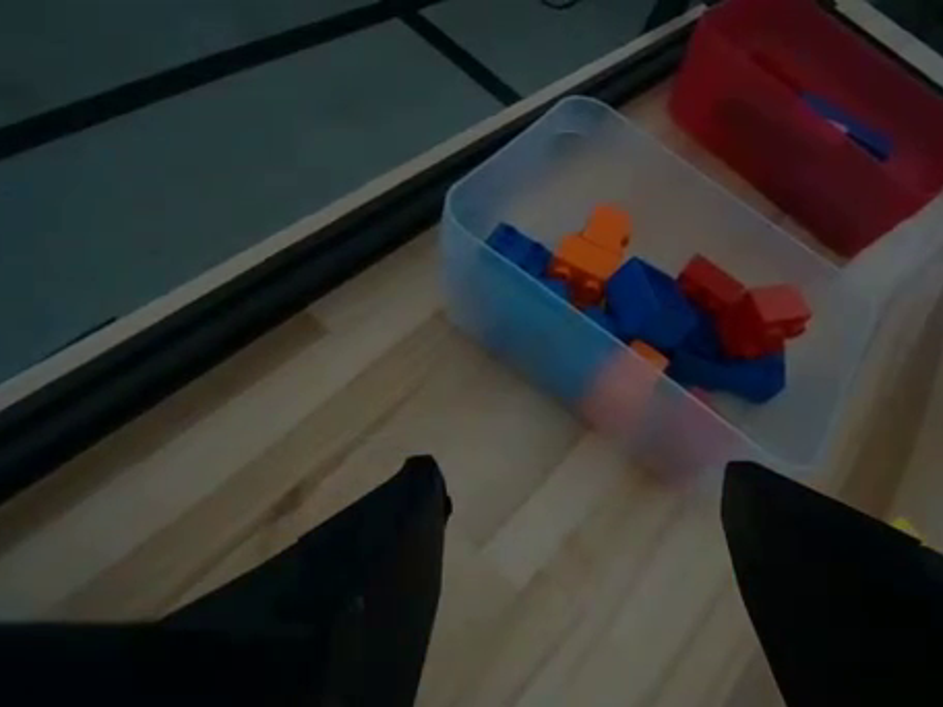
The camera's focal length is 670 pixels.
**Question:** What lateral offset separates the blue block @ column 650, row 311 from the gripper's fingertips? (Unit: meters) Leave out the unit. Use signs: + is right.
**Answer:** +0.041

**Question:** In the direction the gripper is pointing, how far off is the blue block @ column 650, row 311? (Unit: meters) Leave out the unit.
**Answer:** 0.198

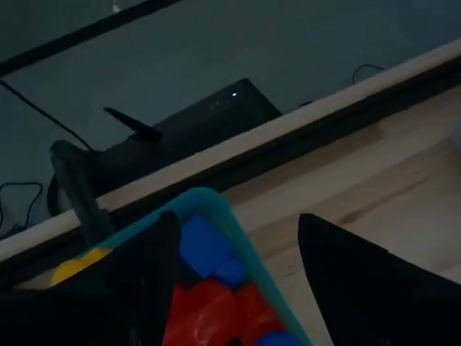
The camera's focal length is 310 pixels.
**Question:** What lateral offset separates the small blue block @ column 206, row 248 from the gripper's fingertips? (Unit: meters) Leave out the unit. Use signs: + is right.
**Answer:** -0.017

**Question:** In the direction the gripper is pointing, how far off is the small blue block @ column 206, row 248? (Unit: meters) Leave out the unit.
**Answer:** 0.099

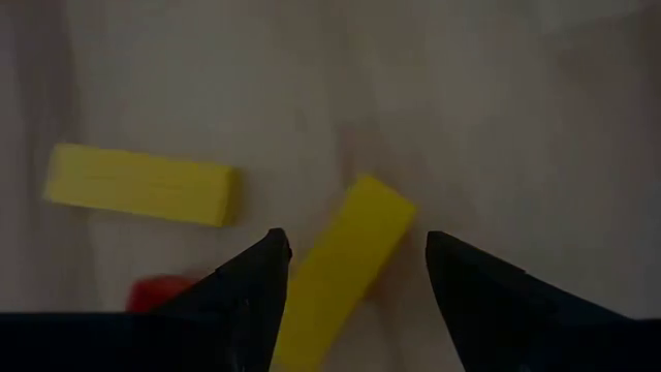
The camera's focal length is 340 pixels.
**Question:** What lateral offset separates the yellow block @ column 140, row 184 from the gripper's fingertips? (Unit: meters) Leave out the unit. Positive means right.
**Answer:** -0.085

**Question:** In the direction the gripper is pointing, how far off is the yellow block @ column 140, row 184? (Unit: meters) Leave out the unit.
**Answer:** 0.026

